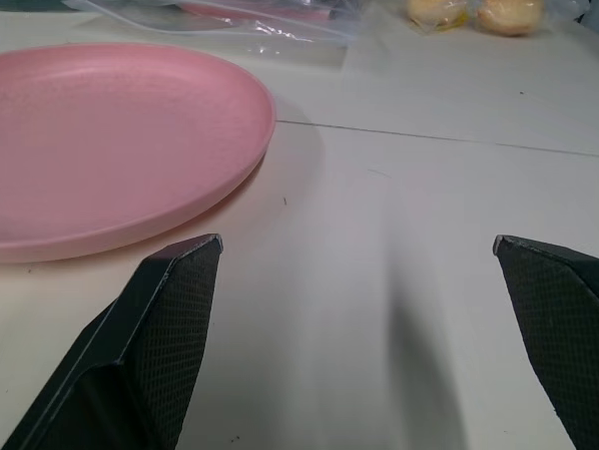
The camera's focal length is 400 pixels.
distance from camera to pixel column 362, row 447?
about 0.113 metres
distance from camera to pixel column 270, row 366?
about 0.128 metres
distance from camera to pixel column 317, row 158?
about 0.230 metres
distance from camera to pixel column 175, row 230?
about 0.172 metres
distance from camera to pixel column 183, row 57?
about 0.264 metres
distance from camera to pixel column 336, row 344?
about 0.137 metres
